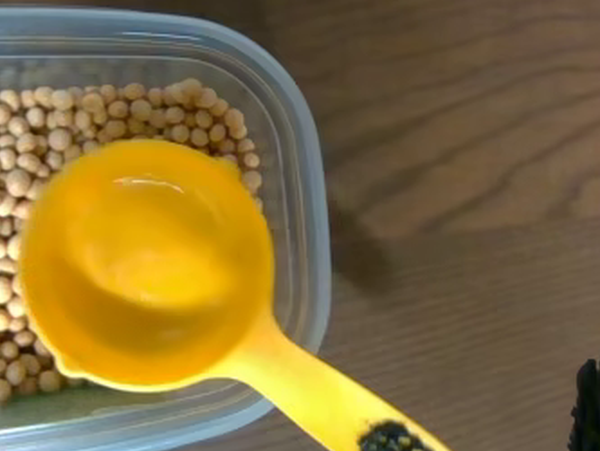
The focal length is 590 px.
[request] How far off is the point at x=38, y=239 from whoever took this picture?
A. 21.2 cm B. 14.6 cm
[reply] B
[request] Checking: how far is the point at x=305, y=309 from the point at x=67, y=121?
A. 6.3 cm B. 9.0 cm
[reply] B
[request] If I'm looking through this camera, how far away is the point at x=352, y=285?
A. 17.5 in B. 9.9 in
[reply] B
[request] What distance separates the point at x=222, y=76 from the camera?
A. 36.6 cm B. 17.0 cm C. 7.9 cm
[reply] B
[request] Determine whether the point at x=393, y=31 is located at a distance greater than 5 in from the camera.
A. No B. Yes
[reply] B
